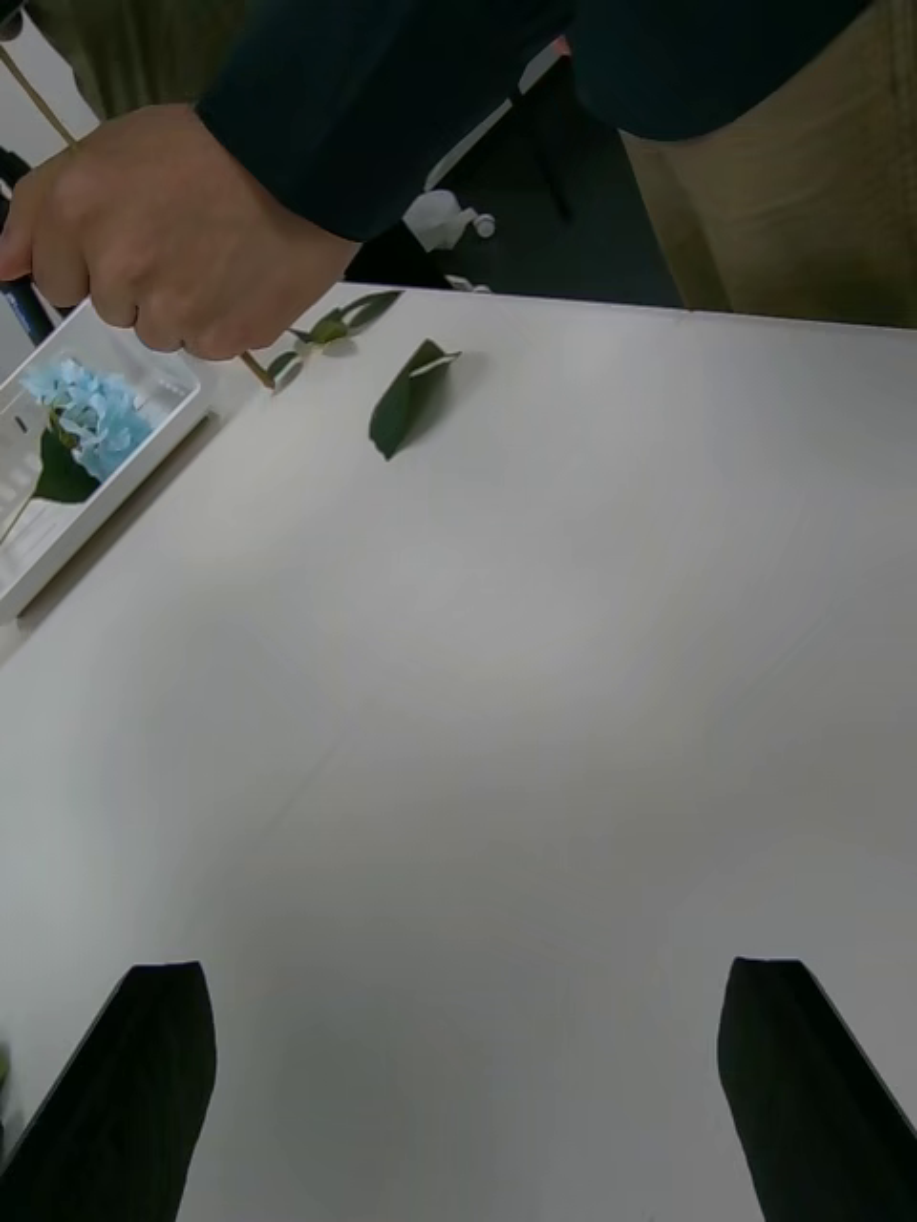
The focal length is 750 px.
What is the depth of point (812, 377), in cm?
41.9
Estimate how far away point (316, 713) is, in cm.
47.5
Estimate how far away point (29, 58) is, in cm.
190.3
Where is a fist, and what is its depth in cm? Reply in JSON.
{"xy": [157, 222], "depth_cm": 30.8}
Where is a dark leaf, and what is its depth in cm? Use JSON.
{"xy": [363, 312], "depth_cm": 75.7}
